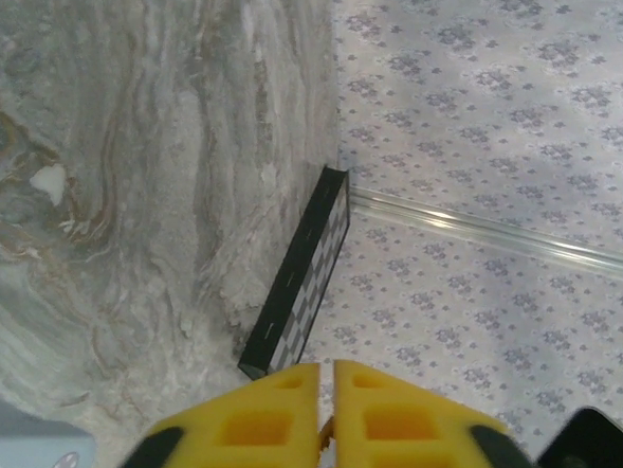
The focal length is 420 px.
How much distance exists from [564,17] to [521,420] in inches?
25.40

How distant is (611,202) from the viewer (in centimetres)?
71.2

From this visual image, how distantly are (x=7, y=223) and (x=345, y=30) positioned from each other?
20.96 inches

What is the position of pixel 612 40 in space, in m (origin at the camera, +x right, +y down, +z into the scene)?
(0.363, -0.233, 0.485)

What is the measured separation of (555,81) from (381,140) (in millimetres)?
305

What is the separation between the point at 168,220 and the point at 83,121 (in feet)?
0.365

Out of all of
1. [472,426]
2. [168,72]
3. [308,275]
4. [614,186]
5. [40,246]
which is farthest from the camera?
[614,186]

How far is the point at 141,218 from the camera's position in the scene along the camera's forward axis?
285 millimetres

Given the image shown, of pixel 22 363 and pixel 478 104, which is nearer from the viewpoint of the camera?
pixel 22 363

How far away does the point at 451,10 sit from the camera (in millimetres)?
519

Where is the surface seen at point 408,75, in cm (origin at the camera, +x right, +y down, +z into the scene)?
(14.9, -24.3, 62.9)

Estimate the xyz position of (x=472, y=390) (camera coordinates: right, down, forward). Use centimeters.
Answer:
(29.7, 28.8, 76.1)

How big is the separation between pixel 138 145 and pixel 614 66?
0.572m

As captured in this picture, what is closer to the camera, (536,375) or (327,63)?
(327,63)

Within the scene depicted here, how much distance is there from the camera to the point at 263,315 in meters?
0.582

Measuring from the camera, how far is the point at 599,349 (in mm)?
771

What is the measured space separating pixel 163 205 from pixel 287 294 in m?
0.317

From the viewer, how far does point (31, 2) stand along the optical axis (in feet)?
0.580

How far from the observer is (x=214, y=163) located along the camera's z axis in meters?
0.359

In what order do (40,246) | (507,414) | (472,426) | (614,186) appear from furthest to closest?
(507,414)
(614,186)
(40,246)
(472,426)

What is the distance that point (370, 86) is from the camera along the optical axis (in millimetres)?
673

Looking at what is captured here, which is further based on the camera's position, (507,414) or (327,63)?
(507,414)

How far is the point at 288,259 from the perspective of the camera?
62.1 centimetres
